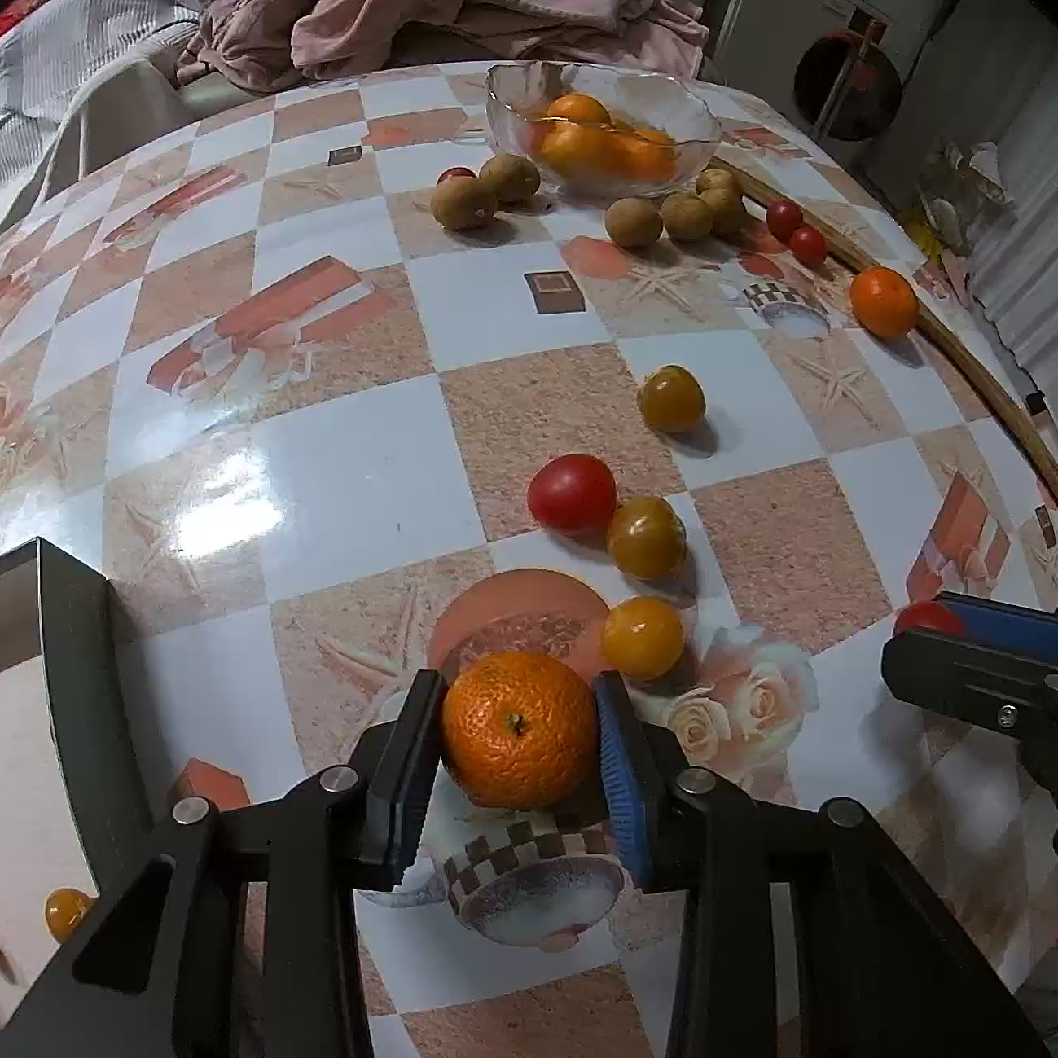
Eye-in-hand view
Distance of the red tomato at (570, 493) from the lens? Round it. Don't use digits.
Thirteen centimetres.

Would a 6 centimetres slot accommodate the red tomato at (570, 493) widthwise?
Yes.

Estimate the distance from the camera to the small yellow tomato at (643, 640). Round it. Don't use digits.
Twelve centimetres.

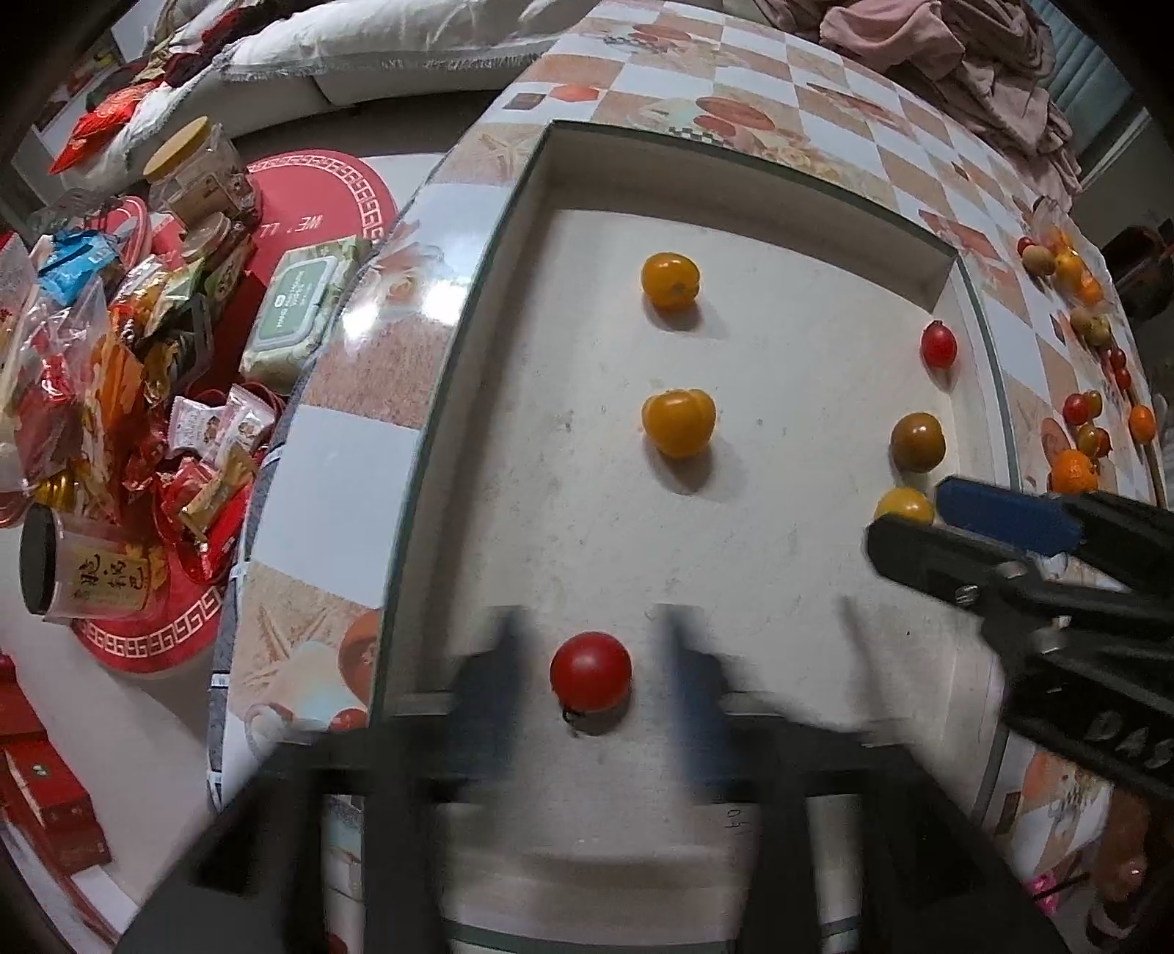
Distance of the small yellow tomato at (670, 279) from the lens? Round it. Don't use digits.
Fourteen centimetres.

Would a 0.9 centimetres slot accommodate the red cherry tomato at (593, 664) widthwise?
No.

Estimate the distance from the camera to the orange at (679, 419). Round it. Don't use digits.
Thirteen centimetres.

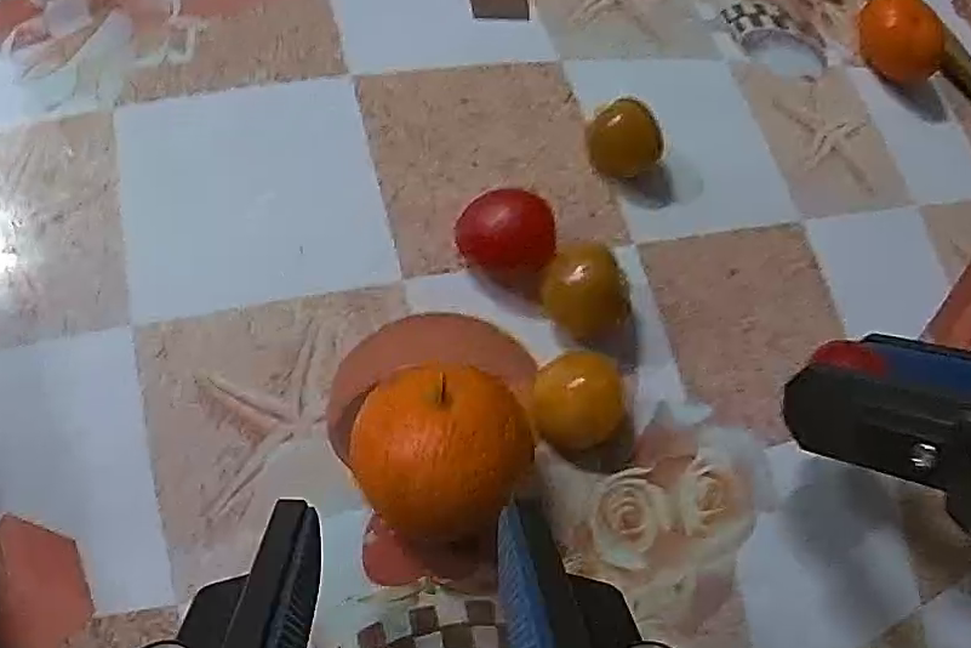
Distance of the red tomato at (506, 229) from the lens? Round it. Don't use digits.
Seventeen centimetres.

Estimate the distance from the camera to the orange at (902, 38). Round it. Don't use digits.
Twenty-three centimetres.

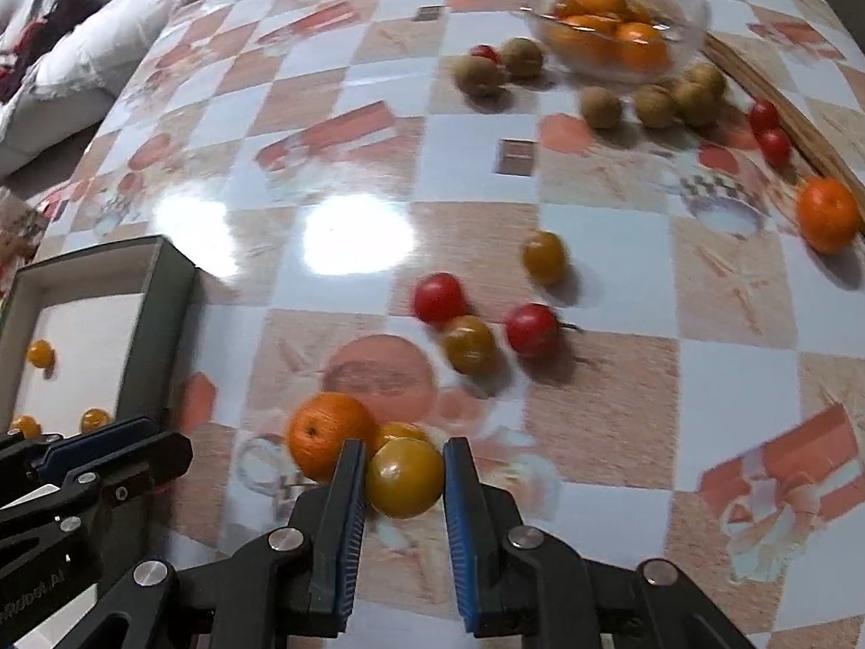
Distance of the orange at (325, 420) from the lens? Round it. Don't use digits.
Seventeen centimetres.

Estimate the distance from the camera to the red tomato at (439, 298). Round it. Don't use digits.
Eighteen centimetres.

